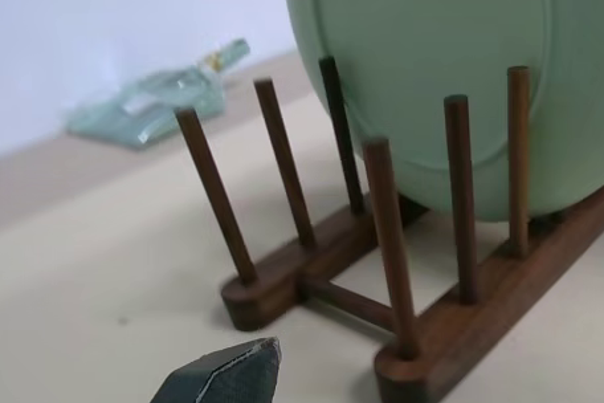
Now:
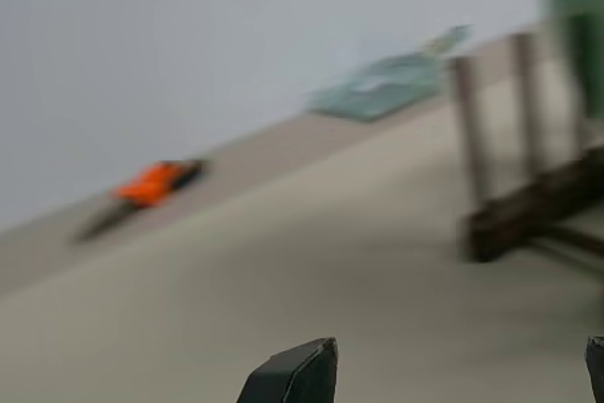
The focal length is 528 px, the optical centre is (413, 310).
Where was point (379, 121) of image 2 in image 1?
[150, 148]
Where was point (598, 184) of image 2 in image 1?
[373, 231]
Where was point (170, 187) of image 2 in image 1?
out of view
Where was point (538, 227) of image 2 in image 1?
[308, 287]
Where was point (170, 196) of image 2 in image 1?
out of view
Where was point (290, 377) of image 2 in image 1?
on the gripper
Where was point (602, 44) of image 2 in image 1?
[355, 90]
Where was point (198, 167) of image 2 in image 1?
out of view
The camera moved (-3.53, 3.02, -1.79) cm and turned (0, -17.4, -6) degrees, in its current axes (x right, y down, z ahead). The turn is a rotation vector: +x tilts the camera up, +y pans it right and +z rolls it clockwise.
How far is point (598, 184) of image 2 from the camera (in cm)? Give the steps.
Match in image 1: (373, 231)
Lens distortion: small
With the camera's turn undone = (373, 231) rotated by (0, 17.4, 6) degrees = (544, 234)
Disparity in x = 544 - 598 = -54 px
Pixels from centre = 544 - 413 = 131 px
Depth = (focal length * move right - pixels from centre * move ahead) / disparity = (528 * (-3.53) - 131 * (-1.79)) / (-54) = (-1863.84 - (-234.49)) / (-54) = -1629.35 / (-54) = 30.2 cm
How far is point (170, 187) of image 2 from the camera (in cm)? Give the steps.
Match in image 1: out of view, so can't triangulate
Depth ~ 49.8 cm
